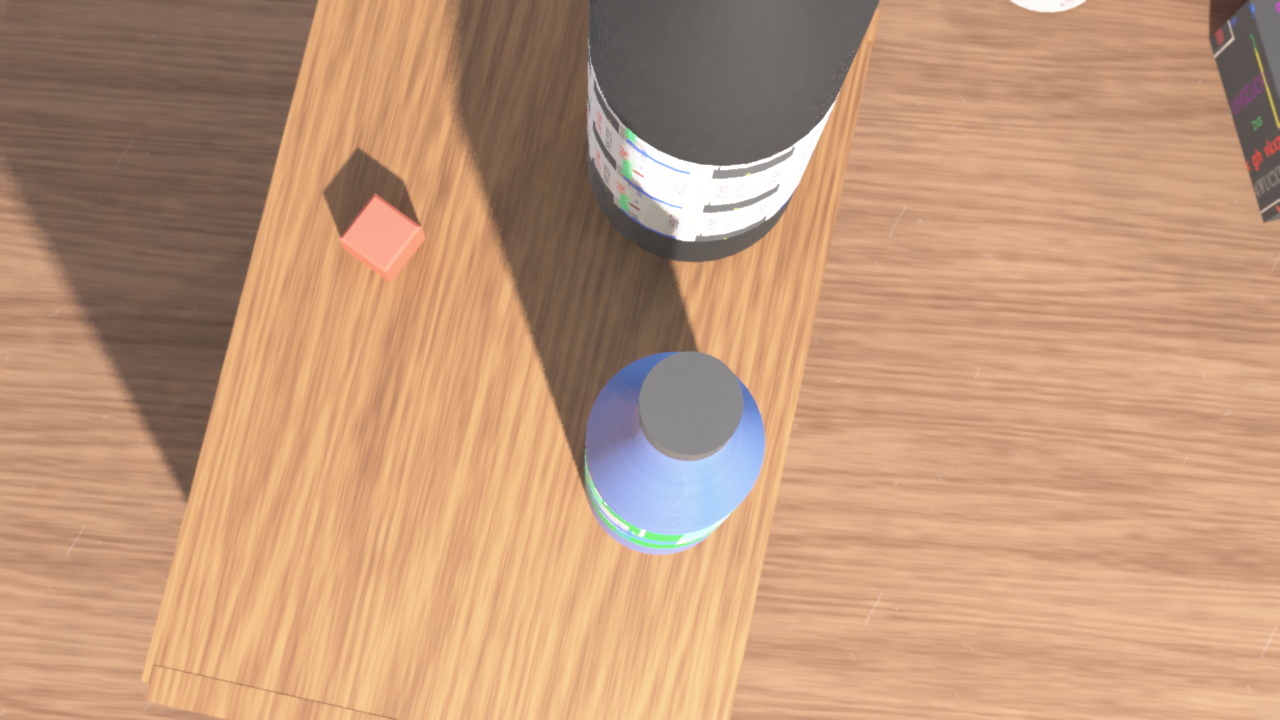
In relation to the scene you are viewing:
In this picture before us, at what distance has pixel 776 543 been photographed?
3.868 feet

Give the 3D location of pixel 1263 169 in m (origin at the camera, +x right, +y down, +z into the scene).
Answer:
(0.384, -0.117, 1.200)

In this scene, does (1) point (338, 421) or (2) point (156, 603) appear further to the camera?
(2) point (156, 603)

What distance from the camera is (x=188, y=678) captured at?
76.8cm

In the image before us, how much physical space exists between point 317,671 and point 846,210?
555mm

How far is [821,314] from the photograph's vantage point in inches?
47.32

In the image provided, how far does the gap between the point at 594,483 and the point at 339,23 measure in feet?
0.857

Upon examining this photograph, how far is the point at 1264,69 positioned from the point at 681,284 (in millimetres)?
529

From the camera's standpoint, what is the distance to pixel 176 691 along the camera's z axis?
2.517 feet

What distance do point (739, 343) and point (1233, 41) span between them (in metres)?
0.551

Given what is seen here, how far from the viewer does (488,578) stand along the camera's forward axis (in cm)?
77.8

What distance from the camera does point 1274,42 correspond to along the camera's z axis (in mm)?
1158

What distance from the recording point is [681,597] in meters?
0.780

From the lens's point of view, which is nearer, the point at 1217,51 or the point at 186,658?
the point at 186,658

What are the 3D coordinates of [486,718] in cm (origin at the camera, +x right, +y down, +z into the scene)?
(-6.1, 14.2, 77.0)

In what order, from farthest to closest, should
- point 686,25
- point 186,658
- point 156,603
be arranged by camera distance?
point 156,603
point 186,658
point 686,25

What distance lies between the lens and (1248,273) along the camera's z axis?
1.214 m
